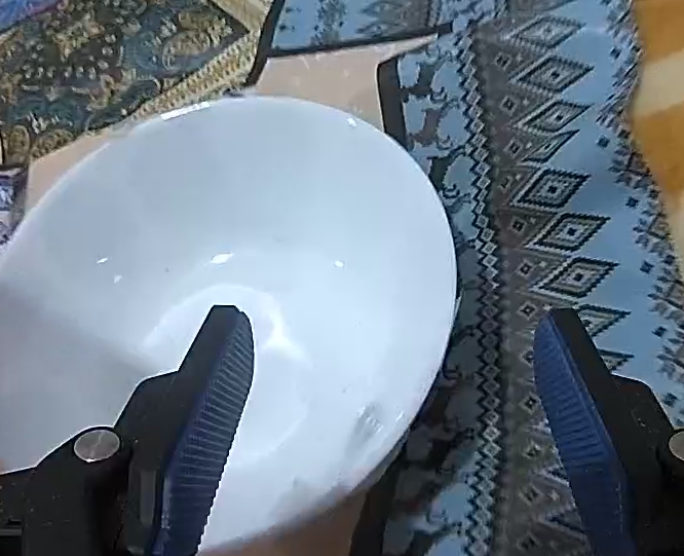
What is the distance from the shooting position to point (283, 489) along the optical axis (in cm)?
17.1

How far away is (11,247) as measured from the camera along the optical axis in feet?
0.625

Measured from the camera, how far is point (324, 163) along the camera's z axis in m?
0.192

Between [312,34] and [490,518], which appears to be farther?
[312,34]

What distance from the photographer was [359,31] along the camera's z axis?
0.298m

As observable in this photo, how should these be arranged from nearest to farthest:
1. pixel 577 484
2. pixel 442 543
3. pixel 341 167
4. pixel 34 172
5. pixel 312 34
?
pixel 577 484
pixel 442 543
pixel 341 167
pixel 34 172
pixel 312 34

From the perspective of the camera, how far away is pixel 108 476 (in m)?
0.076

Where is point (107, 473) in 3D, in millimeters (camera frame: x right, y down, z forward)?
(-30, 26, 76)

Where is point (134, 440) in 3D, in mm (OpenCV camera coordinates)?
(-29, 23, 83)

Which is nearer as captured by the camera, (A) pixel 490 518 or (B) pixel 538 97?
(A) pixel 490 518

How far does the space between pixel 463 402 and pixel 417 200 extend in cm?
5.7

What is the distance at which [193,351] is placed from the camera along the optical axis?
0.337ft

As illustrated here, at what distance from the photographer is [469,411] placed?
169mm

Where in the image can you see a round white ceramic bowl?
[223, 290]

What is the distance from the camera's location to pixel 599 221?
0.173m

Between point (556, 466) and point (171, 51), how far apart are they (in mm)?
277
